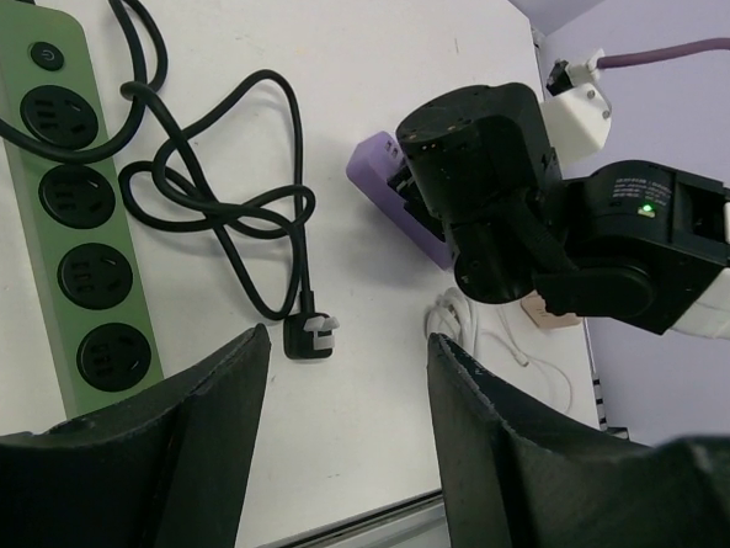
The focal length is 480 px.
In this image, the depth of the spot at pixel (500, 517) is roughly 2.7 in.
The z-distance from the camera to the spot at pixel (433, 253) is 19.0 in.
Of the spot at pixel (21, 78) and the spot at pixel (640, 116), the camera is farther from the spot at pixel (640, 116).
Straight-line distance, the spot at pixel (500, 517) to the spot at pixel (640, 116): 34.1 in.
From the viewpoint of this photo, the spot at pixel (191, 198) is 11.1 in away.
